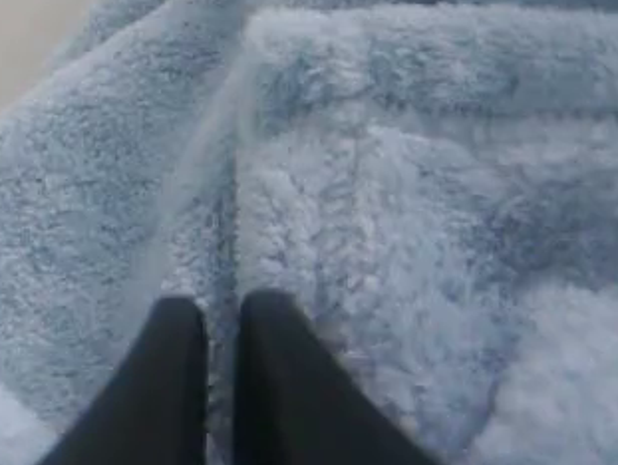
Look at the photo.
Find the depth of the spot at pixel column 376, row 460. I need it in inches. No need to be exact. Digits only. 3
Now find how far the spot at pixel column 173, row 402 is from the spot at pixel column 58, row 418. I need it in inches. No need to be exact. Digits only. 3
What distance is the spot at pixel column 299, row 404 from the camera at in inches? No need to be exact. Digits only. 4
Checking: how far is the spot at pixel column 173, row 402 from my camera right now in inches? No need to be exact. Digits only. 3
the camera and the spot at pixel column 289, row 320 more than 2 inches apart? Write 1 for yes and 0 for no. 1
what is distance of the spot at pixel column 18, row 12 to the camera
I need it in inches. No need to be exact. Digits only. 8
distance camera the spot at pixel column 58, row 418
I need it in inches. No need to be exact. Digits only. 6
